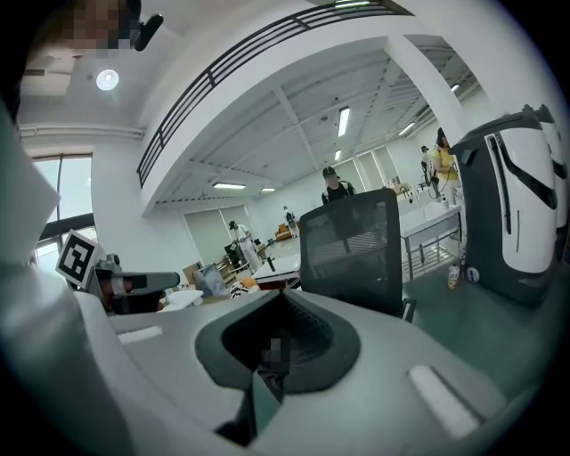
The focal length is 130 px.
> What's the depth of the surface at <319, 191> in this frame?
about 16.8ft
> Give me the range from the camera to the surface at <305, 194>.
about 17.5ft
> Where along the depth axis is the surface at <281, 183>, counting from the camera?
about 17.8ft
